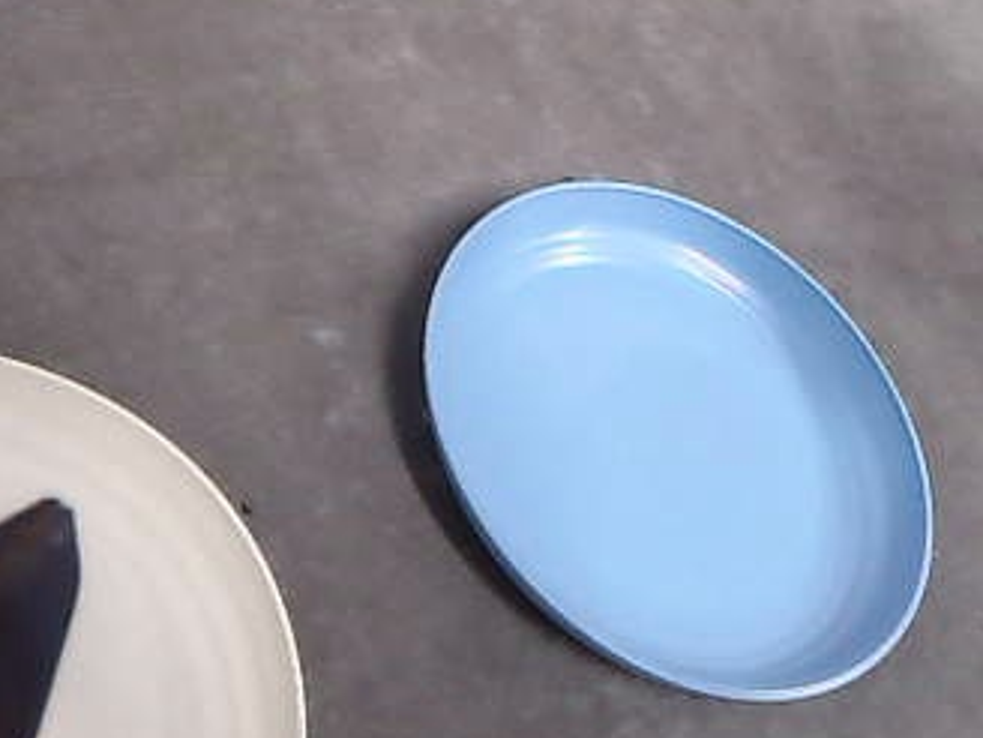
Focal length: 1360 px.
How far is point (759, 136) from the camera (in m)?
0.639
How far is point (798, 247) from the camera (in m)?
0.601
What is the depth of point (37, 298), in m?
0.414
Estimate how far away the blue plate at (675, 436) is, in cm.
45.1
